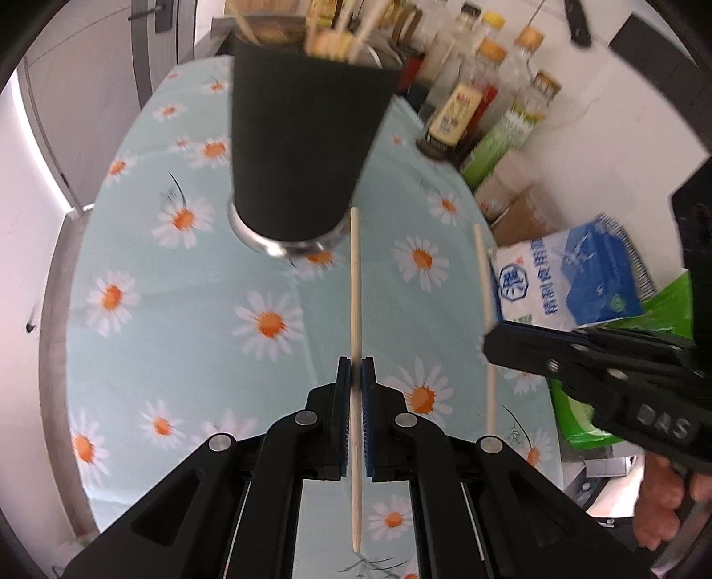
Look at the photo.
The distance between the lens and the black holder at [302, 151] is 5 in.
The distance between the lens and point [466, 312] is 10 in.
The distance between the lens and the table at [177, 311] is 7 in.
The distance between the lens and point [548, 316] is 9 in.
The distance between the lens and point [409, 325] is 9 in.
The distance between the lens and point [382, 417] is 3 in.
